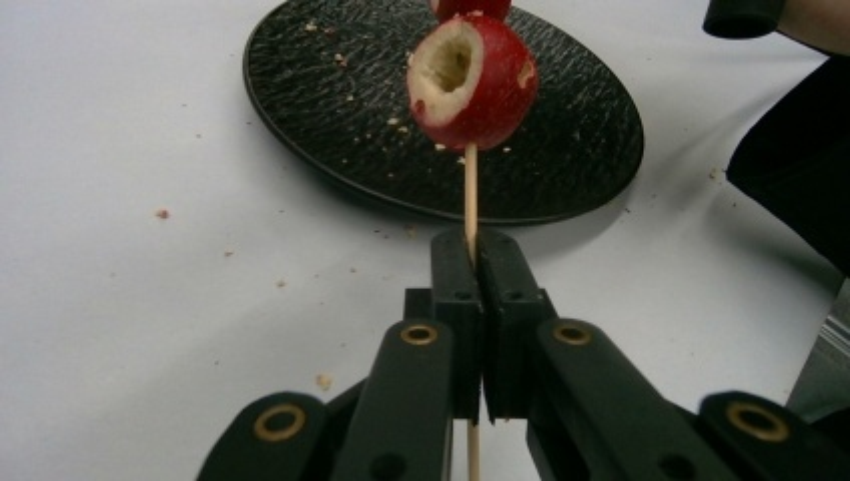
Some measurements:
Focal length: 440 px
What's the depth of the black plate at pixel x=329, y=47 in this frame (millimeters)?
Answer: 237 millimeters, roughly.
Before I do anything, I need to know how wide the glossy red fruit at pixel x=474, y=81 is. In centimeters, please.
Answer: Roughly 2.7 centimeters.
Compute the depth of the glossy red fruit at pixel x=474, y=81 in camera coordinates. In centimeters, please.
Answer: It's 8.7 centimeters away.
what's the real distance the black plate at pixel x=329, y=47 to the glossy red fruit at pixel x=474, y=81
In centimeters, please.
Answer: The distance is about 17.8 centimeters.
